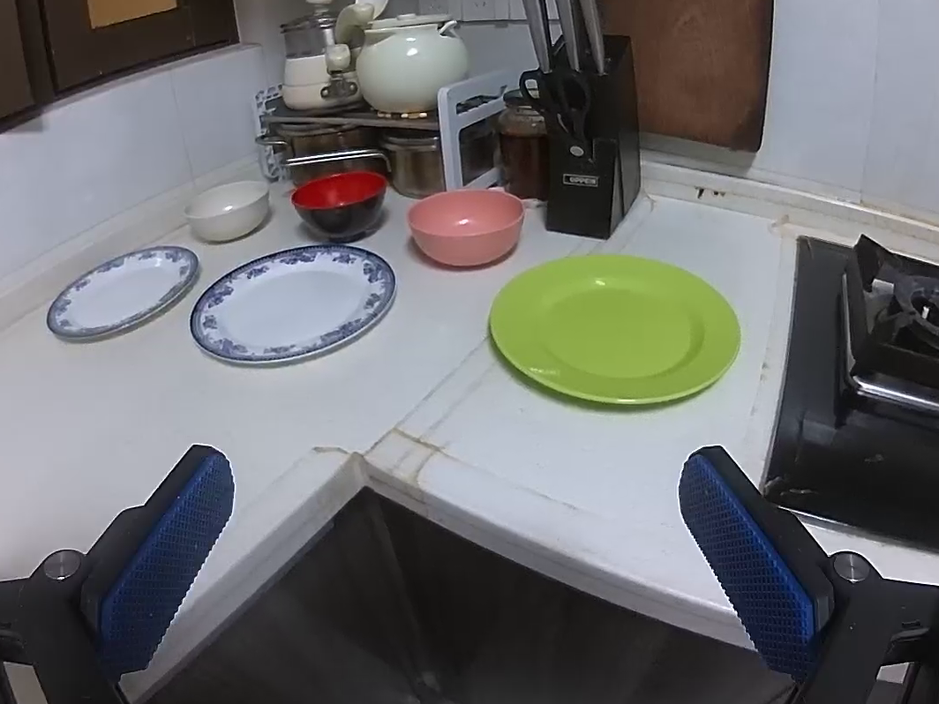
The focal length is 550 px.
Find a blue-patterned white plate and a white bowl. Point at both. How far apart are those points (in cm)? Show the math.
Blue-patterned white plate: at (298, 303), depth ≈ 54.6 cm
White bowl: at (229, 215), depth ≈ 66.6 cm
Gap across the image ≈ 17.1 cm
Depth gap = 66.6 − 54.6 = 12.0 cm
Total distance = √(gap across the image² + depth gap²) = √(17.1² + 12.0²) = 20.9 cm
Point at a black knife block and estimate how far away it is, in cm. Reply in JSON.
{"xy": [592, 183], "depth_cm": 59.3}
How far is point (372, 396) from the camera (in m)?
0.42
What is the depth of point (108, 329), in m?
0.52
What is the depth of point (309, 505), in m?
0.34
